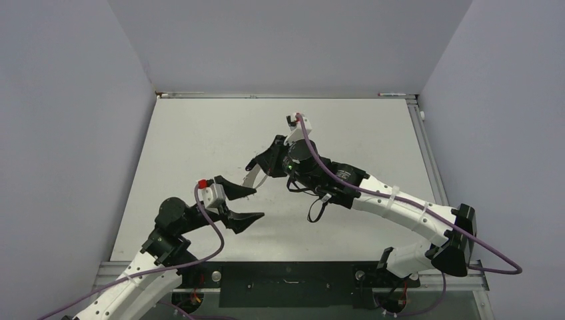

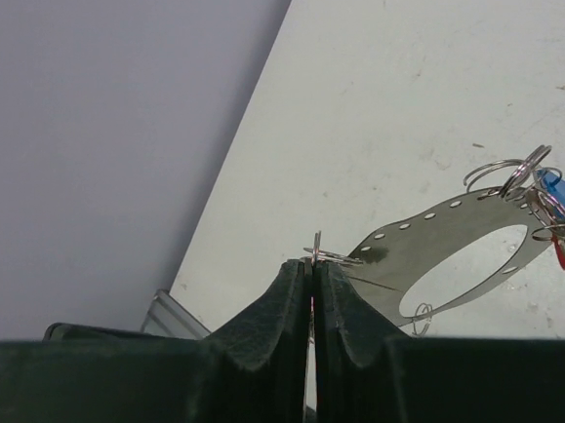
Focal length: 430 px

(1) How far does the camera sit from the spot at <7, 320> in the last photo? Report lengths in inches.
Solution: Roughly 23.0 inches
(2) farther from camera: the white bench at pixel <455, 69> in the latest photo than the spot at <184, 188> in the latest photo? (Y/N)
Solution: N
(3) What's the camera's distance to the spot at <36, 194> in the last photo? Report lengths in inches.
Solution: Roughly 22.1 inches
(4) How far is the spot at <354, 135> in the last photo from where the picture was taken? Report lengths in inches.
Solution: Roughly 21.0 inches
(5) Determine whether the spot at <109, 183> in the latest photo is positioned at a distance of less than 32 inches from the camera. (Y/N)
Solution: Y
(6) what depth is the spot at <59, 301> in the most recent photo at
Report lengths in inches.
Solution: Roughly 24.5 inches
